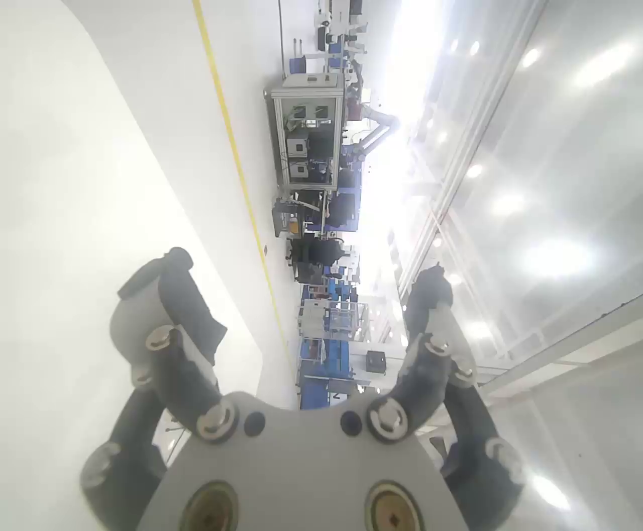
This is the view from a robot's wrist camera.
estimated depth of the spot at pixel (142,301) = 0.08 m
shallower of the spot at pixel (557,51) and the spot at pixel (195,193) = the spot at pixel (195,193)
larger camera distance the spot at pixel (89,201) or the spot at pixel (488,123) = the spot at pixel (488,123)
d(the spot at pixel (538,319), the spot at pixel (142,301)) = 5.21 m
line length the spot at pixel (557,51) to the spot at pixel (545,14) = 0.76 m
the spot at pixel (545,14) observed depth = 3.47 m
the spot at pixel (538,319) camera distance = 3.60 m
